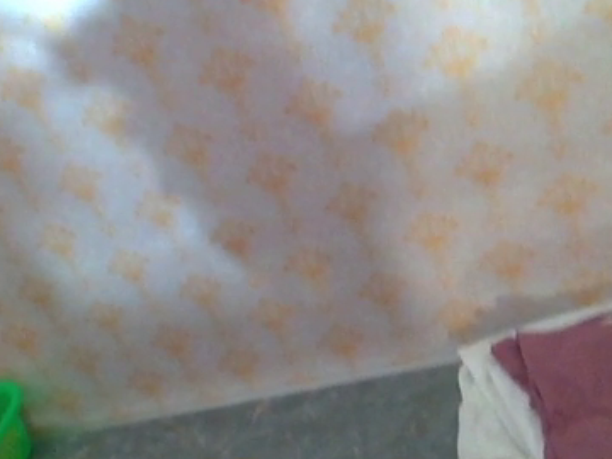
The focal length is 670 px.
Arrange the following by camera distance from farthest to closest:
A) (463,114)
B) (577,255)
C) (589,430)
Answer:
(577,255) > (463,114) > (589,430)

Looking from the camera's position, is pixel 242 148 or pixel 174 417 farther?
pixel 174 417

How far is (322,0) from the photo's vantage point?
62.3 centimetres

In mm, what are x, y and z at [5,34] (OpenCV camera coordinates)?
(-306, -200, 651)

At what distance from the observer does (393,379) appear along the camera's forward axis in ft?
2.636

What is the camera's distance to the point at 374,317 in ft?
2.676

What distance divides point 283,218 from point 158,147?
15.9 centimetres

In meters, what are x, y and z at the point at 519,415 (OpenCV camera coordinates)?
(0.205, 0.181, 0.667)

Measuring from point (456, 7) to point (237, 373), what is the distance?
0.521 meters

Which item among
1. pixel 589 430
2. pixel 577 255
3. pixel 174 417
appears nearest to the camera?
pixel 589 430

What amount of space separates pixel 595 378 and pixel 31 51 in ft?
2.110

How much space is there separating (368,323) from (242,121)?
0.974 ft

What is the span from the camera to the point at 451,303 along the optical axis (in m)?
0.798

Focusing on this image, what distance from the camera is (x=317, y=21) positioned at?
2.081 ft

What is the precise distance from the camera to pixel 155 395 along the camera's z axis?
2.992ft

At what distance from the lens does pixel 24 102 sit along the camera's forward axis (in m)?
0.691

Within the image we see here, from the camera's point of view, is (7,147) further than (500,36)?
Yes

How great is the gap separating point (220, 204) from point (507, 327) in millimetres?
367

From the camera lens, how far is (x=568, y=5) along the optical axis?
0.618m

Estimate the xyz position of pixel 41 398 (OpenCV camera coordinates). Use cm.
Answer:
(-39.0, 25.0, 93.8)

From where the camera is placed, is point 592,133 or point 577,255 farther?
point 577,255

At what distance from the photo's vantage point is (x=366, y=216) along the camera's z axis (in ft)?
2.442

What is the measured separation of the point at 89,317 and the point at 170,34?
1.303 ft
